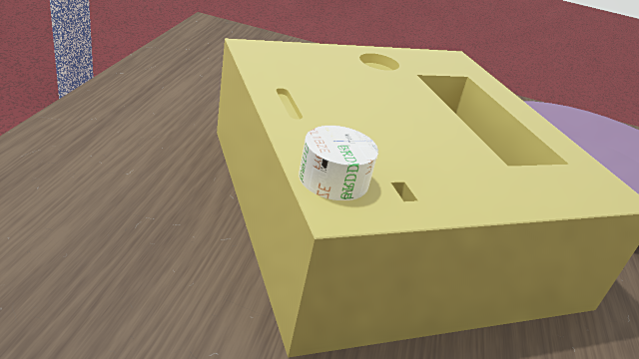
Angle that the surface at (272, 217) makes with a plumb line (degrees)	0
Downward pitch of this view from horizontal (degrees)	34
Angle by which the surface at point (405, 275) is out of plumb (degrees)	0
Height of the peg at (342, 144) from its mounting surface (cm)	2
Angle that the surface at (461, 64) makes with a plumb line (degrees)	90
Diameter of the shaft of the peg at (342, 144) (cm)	3
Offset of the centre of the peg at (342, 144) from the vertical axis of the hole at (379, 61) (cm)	16
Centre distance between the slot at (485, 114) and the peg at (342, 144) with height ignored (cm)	14
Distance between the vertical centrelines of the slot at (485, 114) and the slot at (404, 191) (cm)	12
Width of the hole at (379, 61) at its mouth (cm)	3
